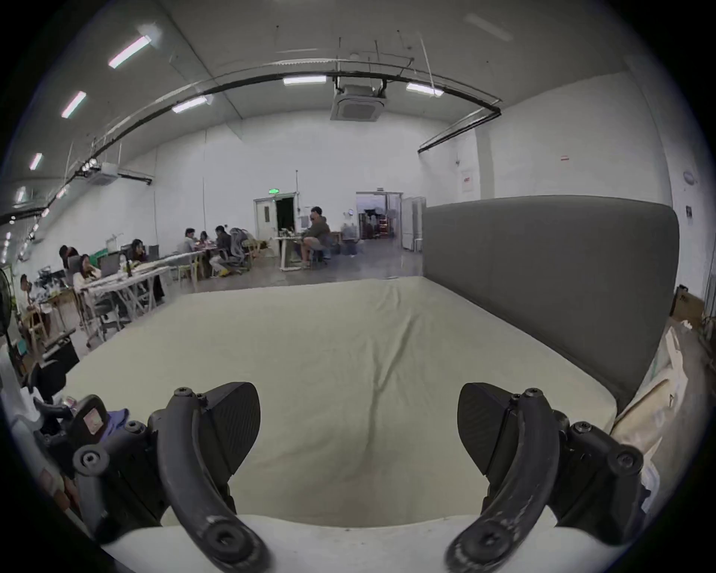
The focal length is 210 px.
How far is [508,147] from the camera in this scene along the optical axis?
5.004 metres

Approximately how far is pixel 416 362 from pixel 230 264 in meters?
4.903

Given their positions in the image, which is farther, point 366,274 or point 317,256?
point 317,256

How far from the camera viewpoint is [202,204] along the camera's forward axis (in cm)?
573.8

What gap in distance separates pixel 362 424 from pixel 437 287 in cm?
105.5

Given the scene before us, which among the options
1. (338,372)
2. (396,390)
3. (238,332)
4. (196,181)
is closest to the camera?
(396,390)

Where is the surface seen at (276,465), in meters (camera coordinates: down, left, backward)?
(0.324, 0.147, -0.276)

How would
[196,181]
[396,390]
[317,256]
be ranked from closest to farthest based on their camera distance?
[396,390] → [317,256] → [196,181]

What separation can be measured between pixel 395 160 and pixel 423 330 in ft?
25.297

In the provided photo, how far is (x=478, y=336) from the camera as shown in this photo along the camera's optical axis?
674 millimetres

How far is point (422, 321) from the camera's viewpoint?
0.832m

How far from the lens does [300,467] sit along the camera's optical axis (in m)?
0.277

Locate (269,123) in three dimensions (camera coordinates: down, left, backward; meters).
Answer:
(-5.642, 3.072, -5.467)

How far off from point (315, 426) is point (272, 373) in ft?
0.767

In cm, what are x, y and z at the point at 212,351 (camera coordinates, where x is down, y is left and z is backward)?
(23.5, 52.6, -62.6)

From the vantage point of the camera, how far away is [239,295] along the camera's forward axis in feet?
4.209

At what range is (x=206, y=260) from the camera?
14.347ft

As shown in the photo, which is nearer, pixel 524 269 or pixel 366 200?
pixel 524 269

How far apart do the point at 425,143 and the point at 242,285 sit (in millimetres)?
7627

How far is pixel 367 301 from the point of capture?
1.097 m

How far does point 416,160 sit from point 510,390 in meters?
8.360

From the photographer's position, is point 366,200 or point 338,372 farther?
point 366,200

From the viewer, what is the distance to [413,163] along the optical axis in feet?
22.576
